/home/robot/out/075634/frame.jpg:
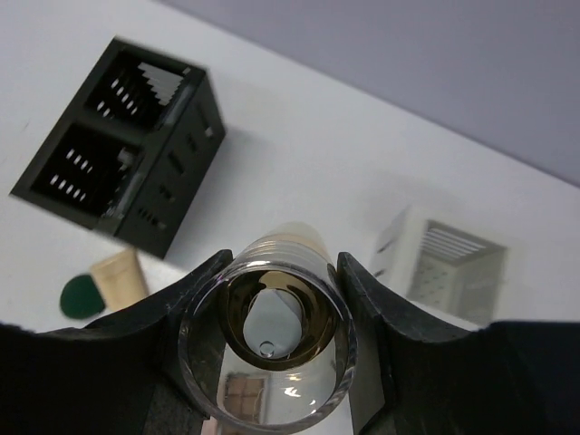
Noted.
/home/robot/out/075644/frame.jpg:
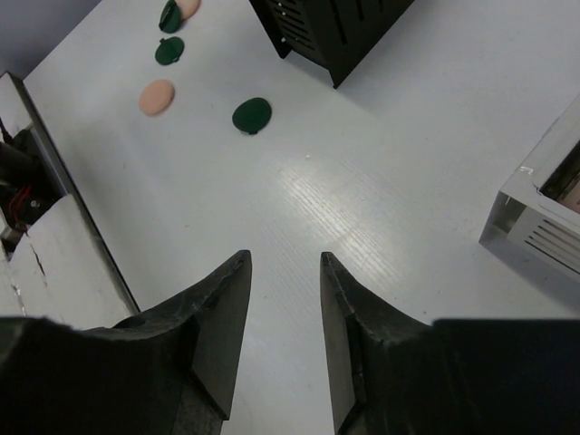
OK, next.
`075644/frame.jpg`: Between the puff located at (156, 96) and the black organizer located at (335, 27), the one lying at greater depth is the puff.
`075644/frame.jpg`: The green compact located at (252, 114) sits 467 mm from the camera.
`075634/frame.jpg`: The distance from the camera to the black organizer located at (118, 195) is 314 mm.
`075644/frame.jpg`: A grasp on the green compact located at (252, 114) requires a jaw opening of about 54 mm.
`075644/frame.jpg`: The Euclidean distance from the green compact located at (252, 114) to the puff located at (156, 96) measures 186 mm.
